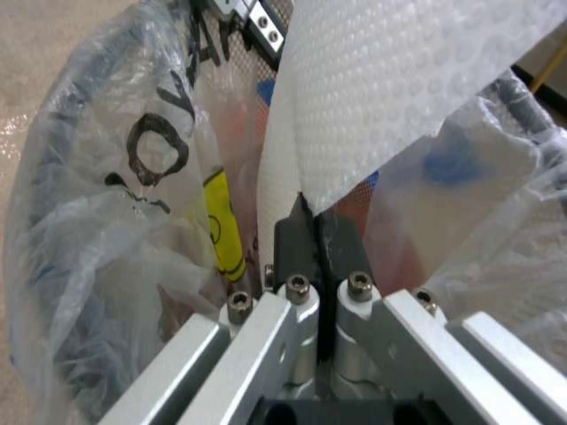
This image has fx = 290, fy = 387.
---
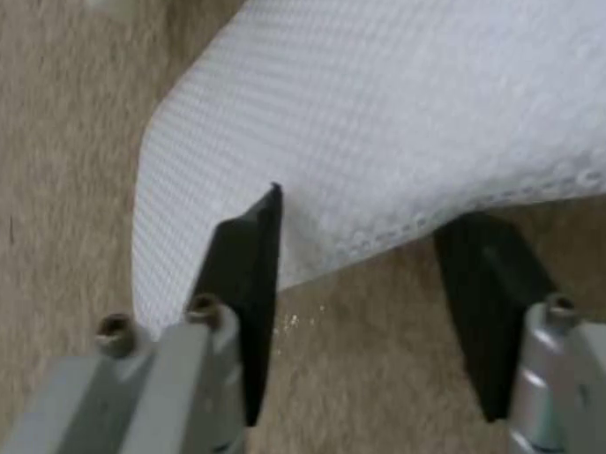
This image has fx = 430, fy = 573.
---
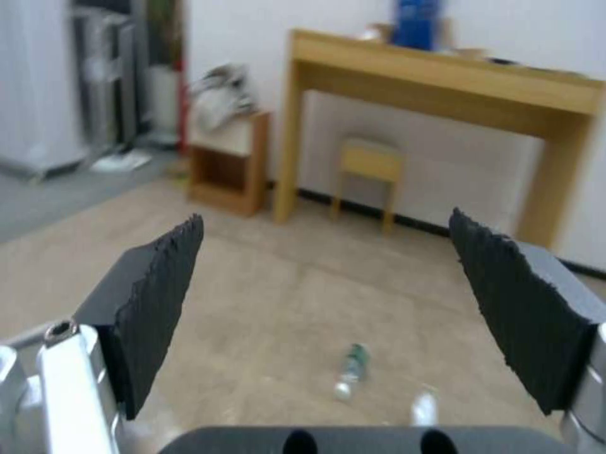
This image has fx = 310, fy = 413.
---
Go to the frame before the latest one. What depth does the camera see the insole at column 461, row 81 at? 10.5cm.
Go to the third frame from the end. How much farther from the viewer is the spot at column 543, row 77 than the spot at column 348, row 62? 120.1cm.
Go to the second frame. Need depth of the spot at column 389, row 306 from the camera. 13.3cm.
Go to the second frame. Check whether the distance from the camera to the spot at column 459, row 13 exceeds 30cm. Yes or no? No.
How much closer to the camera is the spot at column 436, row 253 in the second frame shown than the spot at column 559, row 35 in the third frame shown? 109.4cm.
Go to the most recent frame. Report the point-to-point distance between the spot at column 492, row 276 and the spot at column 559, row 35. 156.3cm.
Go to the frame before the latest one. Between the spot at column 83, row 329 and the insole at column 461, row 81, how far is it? 22.8cm.
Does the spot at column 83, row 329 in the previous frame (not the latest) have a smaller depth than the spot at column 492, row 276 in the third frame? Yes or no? No.
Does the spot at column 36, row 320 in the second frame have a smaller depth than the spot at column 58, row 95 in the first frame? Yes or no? No.
